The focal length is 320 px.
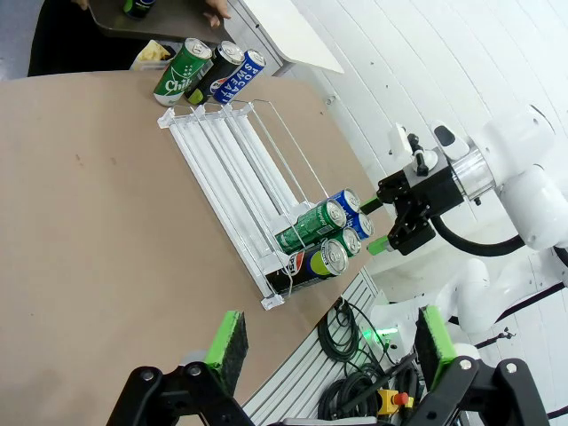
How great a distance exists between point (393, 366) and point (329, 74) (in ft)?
5.737

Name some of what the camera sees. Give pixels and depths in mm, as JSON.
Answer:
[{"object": "table", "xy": [88, 222], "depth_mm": 364}]

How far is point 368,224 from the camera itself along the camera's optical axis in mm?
590

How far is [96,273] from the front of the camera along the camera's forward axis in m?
0.348

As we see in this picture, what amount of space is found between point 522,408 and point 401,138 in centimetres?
38.9

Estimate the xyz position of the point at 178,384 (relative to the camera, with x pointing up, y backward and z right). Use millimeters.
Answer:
(-55, -92, -35)

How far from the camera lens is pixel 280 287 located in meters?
0.515

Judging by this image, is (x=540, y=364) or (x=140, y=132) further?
(x=540, y=364)

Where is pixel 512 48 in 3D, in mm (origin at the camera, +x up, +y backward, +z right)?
(939, -1282, 1275)

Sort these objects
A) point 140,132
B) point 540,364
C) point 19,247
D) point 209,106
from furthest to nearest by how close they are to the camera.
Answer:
point 540,364, point 209,106, point 140,132, point 19,247

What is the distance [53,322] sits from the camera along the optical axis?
0.284 metres

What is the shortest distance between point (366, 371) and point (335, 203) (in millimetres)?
604

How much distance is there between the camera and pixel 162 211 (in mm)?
456

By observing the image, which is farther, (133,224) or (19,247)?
(133,224)

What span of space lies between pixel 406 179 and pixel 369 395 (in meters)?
0.615

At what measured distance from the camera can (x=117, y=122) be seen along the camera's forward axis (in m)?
0.452

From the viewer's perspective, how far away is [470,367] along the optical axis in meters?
0.083

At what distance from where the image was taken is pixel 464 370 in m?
0.082
